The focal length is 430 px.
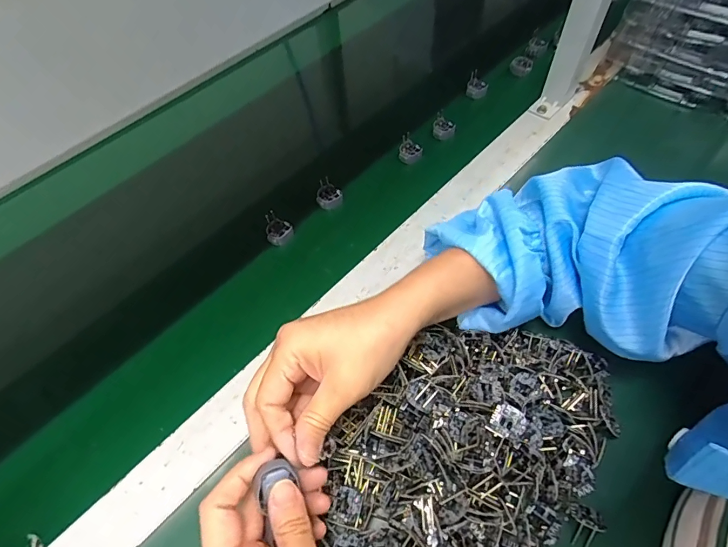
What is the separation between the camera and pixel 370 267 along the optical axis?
1.423ft

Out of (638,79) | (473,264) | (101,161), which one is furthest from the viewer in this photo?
(101,161)

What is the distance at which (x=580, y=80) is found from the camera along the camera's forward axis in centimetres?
56.7

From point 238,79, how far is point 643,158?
67.8cm

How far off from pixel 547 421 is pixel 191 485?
277 mm

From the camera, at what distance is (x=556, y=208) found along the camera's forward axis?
1.087 feet

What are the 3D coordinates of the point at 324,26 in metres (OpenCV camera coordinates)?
(-0.068, -0.423, 0.738)

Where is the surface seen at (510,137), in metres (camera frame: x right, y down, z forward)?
(0.174, -0.161, 0.509)

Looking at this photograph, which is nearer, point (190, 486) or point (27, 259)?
point (190, 486)

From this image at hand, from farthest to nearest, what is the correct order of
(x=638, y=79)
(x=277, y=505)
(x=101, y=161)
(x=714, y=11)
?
(x=101, y=161)
(x=638, y=79)
(x=714, y=11)
(x=277, y=505)

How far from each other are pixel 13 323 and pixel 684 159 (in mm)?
1176

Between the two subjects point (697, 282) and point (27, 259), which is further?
point (27, 259)

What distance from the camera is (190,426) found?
0.36 m

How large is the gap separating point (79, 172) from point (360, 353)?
778 mm

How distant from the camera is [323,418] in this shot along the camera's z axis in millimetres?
271

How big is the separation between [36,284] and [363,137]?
2.286ft

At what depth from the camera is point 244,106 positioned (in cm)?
83.0

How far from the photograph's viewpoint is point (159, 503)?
1.073ft

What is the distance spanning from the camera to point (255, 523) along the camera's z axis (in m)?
0.25

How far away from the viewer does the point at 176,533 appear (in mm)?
315

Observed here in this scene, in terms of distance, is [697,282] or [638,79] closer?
[697,282]

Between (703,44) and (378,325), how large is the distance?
517mm

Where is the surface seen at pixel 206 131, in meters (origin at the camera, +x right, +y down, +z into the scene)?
(-0.300, -0.270, 0.817)
